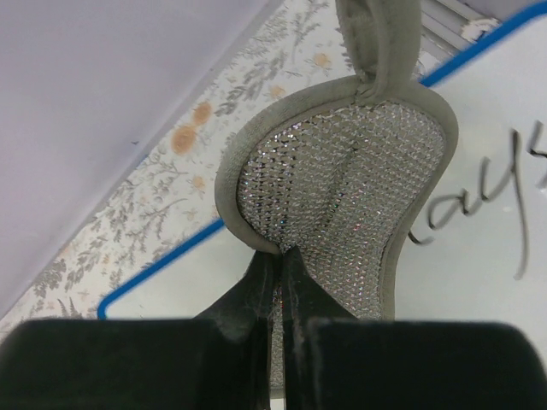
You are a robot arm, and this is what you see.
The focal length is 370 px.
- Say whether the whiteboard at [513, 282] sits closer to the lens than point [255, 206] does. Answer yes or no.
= no
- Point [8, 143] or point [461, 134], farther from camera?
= point [8, 143]
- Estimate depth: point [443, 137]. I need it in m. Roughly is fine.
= 0.12
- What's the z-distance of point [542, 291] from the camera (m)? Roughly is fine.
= 0.20
